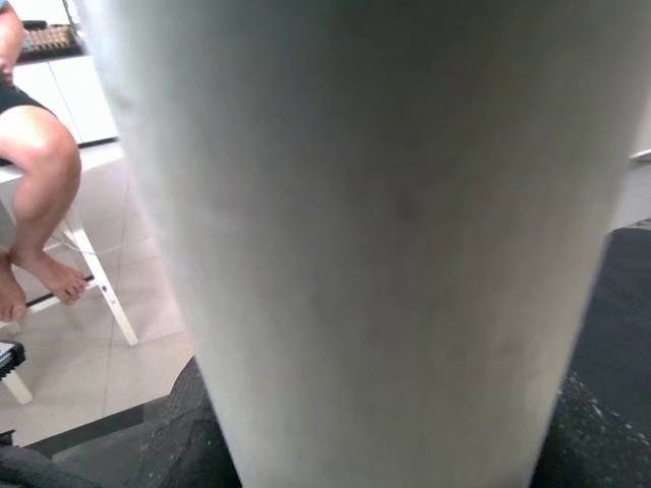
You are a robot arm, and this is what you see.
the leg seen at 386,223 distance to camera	1.8 in
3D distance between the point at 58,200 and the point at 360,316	48.7 in
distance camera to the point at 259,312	2.1 in
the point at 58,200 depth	41.8 in
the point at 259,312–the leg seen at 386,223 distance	0.8 in
